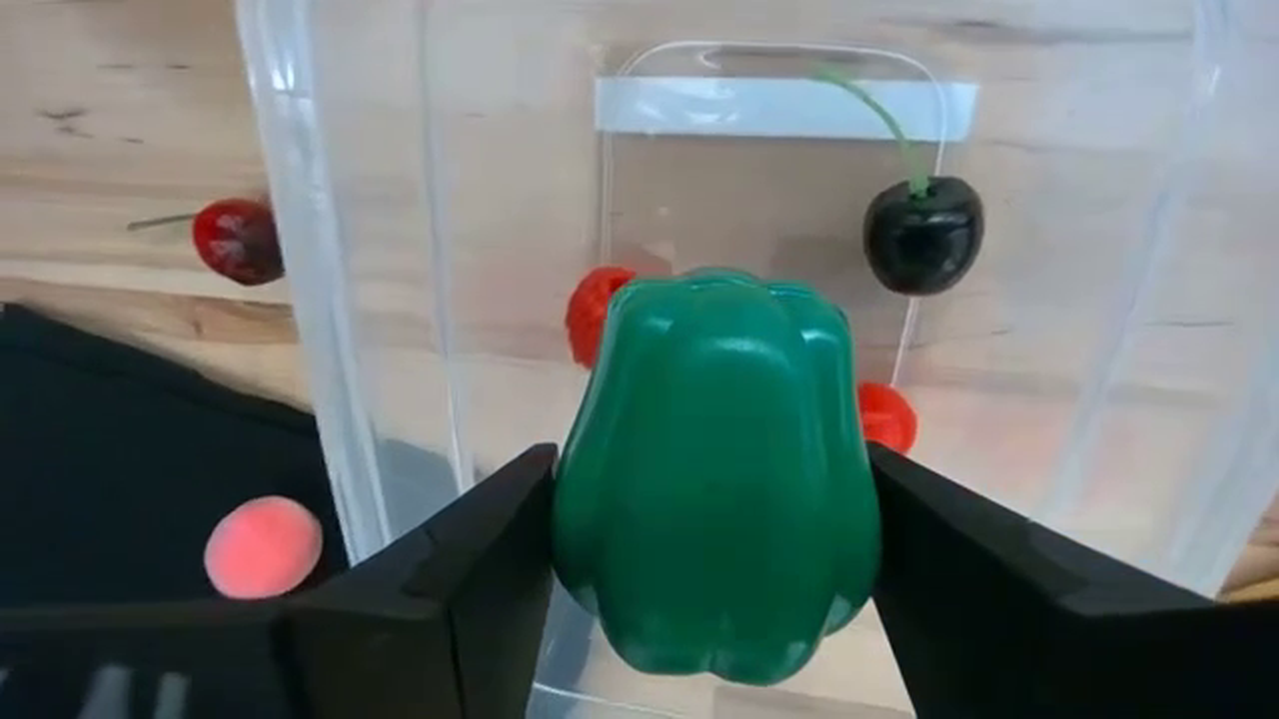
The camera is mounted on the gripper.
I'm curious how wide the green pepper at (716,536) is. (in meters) 0.041 meters wide.
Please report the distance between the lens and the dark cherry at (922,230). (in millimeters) Approximately 132 millimeters.
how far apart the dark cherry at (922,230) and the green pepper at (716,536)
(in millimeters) Around 86 millimeters, point to point.
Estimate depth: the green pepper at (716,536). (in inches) 3.1 inches or so.
